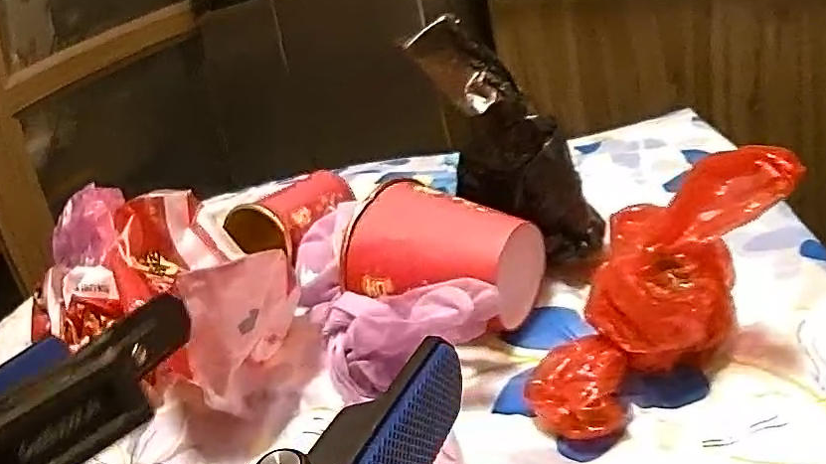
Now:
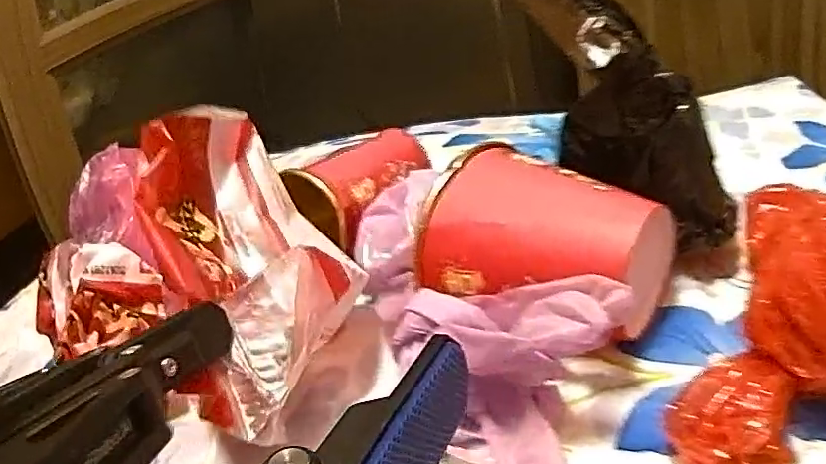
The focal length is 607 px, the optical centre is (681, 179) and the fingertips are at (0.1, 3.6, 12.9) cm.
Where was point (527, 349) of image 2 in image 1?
[415, 332]
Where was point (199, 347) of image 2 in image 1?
[163, 334]
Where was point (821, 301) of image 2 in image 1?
[634, 290]
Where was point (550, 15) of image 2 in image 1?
[441, 72]
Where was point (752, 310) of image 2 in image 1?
[591, 301]
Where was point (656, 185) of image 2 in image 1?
[530, 208]
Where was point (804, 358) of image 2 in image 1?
[628, 336]
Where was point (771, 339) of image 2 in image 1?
[604, 322]
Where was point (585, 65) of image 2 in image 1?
[469, 112]
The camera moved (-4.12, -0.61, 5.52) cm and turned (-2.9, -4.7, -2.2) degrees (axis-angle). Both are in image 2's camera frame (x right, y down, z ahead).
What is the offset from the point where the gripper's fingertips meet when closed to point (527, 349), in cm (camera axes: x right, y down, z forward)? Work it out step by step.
Match in image 1: (415, 332)
Lens distortion: too large to triangulate
Estimated depth ≈ 16.8 cm
Right of the camera ≈ -4.5 cm
Down from the camera ≈ 5.0 cm
From the fingertips = (right, down, depth) - fingertips = (-4.5, 5.0, 16.8) - (0.1, 3.6, 12.9) = (-4.6, 1.4, 3.9) cm
Between the fingers? no
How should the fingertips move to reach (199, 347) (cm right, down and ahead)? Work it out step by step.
Match in image 1: (163, 334)
Lens distortion: significant, but it mostly cancels in the depth
Without the rotation = (163, 334) rotated by (2.9, 4.7, 2.2) degrees = (244, 276)
Disparity in y = 276 - 347 = -71 px
Pixels from centre = 276 - 179 = 97 px
Depth = (focal length · move down - pixels from centre · move ahead) / disparity = (607 · (-0.61) - 97 · 5.52) / (-71) = (-370.27 - 535.44) / (-71) = -905.71 / (-71) = 12.8 cm
Right of the camera ≈ -13.9 cm
Down from the camera ≈ 4.8 cm
From the fingertips = (right, down, depth) - fingertips = (-13.9, 4.8, 12.8) - (0.1, 3.6, 12.9) = (-14.0, 1.2, -0.1) cm
Between the fingers? no
